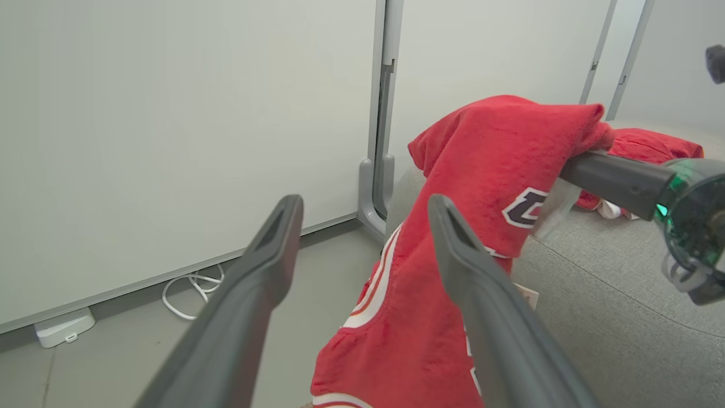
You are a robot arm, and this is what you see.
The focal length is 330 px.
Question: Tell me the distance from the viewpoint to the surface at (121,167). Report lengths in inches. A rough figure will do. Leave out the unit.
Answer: 24

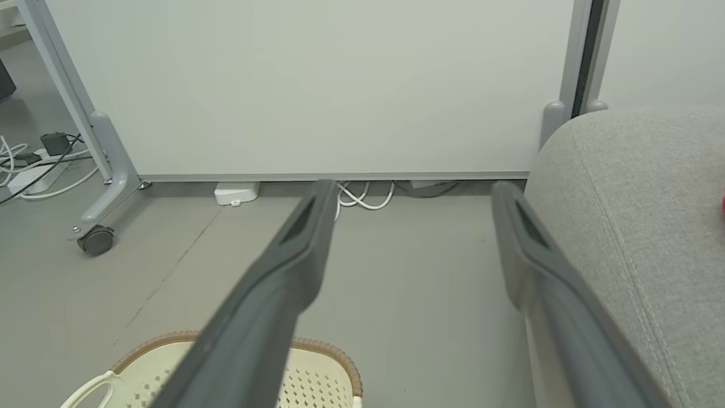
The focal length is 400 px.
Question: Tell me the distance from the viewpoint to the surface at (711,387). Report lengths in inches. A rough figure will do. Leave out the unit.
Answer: 7

